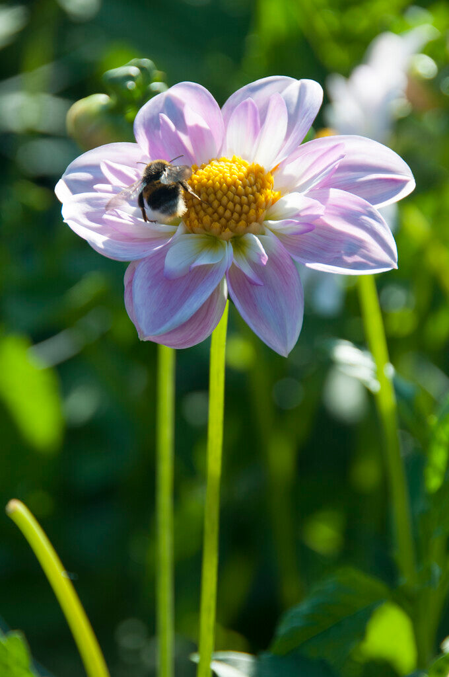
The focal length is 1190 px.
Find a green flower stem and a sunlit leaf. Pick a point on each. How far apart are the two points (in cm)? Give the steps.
Green flower stem: at (388, 429), depth ~ 34.6 cm
Sunlit leaf: at (331, 617), depth ~ 32.8 cm
Difference in the image plane ~ 5.4 cm
Depth difference = 34.6 - 32.8 = 1.8 cm
Distance = sqrt(difference in the image plane**2 + depth difference**2) = sqrt(5.4**2 + 1.8**2) = 5.7 cm
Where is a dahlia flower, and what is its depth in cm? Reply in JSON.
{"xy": [236, 209], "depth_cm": 29.2}
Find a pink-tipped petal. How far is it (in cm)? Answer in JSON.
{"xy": [271, 297], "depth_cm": 27.6}
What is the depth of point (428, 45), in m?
0.431
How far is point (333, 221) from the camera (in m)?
0.281
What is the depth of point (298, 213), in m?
0.279
